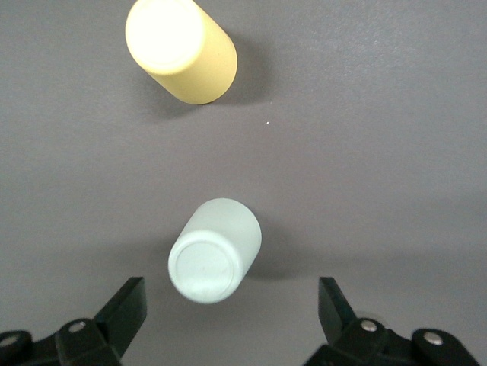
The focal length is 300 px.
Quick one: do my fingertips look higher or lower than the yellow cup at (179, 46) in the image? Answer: Lower
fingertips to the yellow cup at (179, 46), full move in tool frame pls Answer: Left 3.3 cm, then up 14.7 cm, then forward 4.9 cm
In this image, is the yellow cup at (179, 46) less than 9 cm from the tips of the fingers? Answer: No
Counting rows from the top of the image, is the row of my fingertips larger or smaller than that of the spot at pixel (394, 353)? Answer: Smaller
